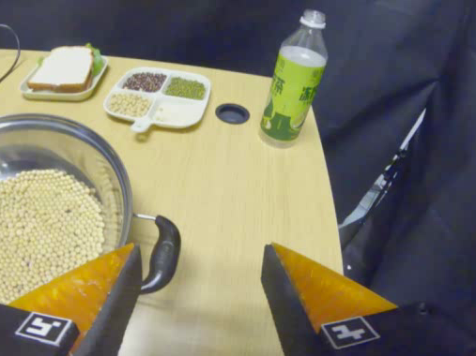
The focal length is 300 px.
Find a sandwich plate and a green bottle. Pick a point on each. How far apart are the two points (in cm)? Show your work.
Sandwich plate: pixel (48, 96), depth ≈ 47.2 cm
Green bottle: pixel (302, 49), depth ≈ 32.6 cm
Gap across the image ≈ 38.6 cm
Depth gap = 47.2 - 32.6 = 14.6 cm
Straight-line distance = sqrt(gap across the image^2 + depth gap^2) = sqrt(38.6^2 + 14.6^2) = 41.3 cm
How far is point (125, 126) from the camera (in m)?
0.445
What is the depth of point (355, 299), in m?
0.085
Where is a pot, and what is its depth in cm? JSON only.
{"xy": [7, 144], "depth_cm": 30.9}
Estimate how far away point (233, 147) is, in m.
0.424
